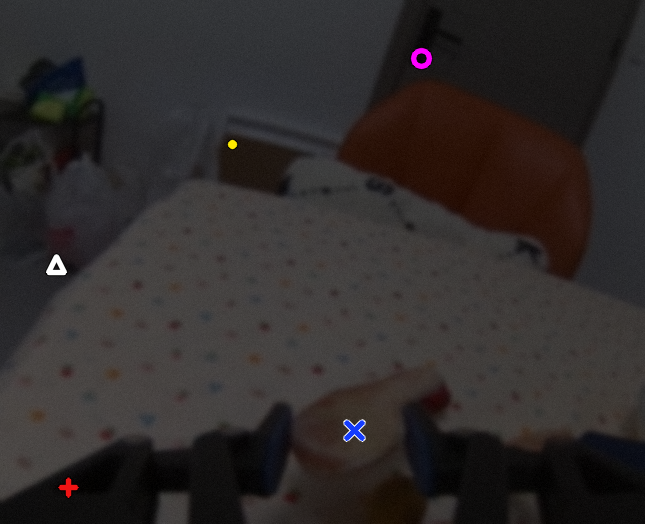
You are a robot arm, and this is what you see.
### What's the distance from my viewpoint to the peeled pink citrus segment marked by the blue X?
0.14 m

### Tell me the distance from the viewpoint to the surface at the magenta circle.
1.46 m

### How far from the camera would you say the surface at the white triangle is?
1.37 m

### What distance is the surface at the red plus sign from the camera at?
0.07 m

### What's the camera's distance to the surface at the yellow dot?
1.56 m

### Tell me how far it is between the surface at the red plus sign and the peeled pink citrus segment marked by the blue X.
0.09 m

